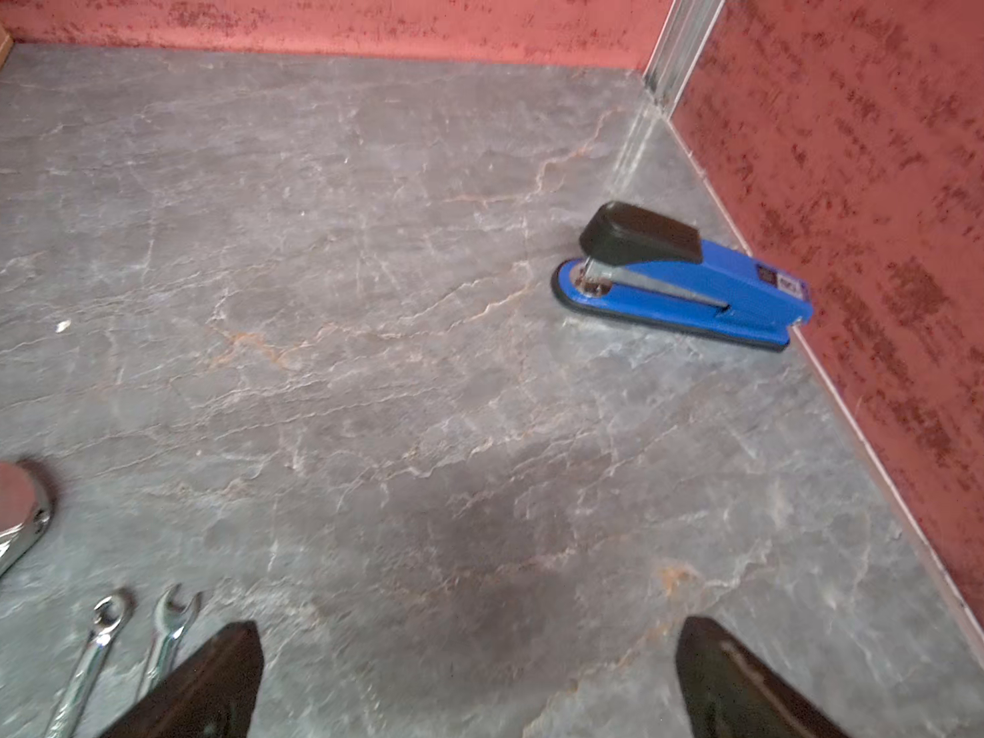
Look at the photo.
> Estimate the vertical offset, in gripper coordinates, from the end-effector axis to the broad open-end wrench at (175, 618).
7.7 centimeters down.
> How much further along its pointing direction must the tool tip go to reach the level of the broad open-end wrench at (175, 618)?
6.7 centimeters.
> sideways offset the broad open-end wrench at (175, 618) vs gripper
12.4 centimeters to the left.
